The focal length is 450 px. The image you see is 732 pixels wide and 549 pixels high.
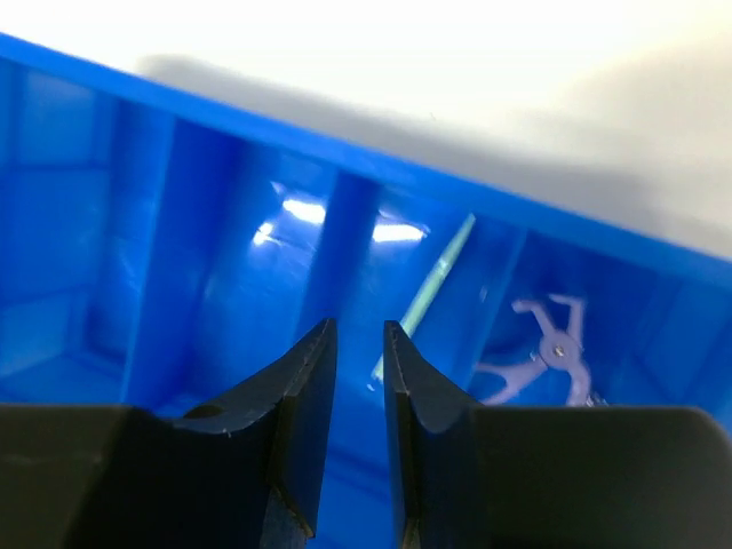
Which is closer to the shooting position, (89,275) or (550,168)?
(550,168)

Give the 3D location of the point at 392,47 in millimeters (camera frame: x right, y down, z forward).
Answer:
(9, -117, 233)

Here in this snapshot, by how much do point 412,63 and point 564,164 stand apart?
0.308ft

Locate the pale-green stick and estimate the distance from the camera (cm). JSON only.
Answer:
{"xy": [435, 281], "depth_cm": 24.1}

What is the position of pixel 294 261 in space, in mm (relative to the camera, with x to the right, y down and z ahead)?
(-48, -6, 265)

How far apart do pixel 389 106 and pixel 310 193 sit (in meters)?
0.064

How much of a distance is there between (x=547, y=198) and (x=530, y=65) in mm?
66

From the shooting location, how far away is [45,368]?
27.4 cm

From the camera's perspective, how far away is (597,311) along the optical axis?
0.231 meters

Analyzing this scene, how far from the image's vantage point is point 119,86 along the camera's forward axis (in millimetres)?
180

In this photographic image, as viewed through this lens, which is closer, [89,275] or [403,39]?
[403,39]

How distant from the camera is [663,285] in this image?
0.718ft

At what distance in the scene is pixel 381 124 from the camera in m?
0.242

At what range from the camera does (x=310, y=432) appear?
10.3cm

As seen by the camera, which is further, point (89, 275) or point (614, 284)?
point (89, 275)

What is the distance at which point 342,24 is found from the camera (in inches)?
9.32

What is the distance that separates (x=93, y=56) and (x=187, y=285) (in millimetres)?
155

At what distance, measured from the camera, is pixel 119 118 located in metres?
0.269

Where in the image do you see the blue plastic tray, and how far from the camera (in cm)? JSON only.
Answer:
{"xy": [343, 149], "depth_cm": 16.4}
